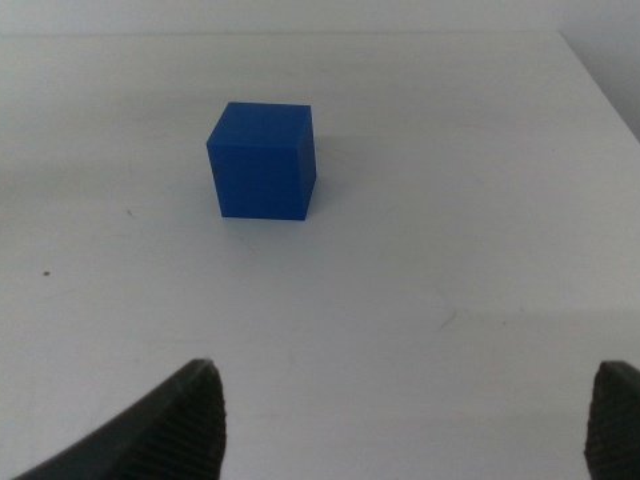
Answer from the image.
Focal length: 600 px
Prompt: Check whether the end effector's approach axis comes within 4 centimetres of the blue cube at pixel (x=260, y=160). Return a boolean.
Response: false

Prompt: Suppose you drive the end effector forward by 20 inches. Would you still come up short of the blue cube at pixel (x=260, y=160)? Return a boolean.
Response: false

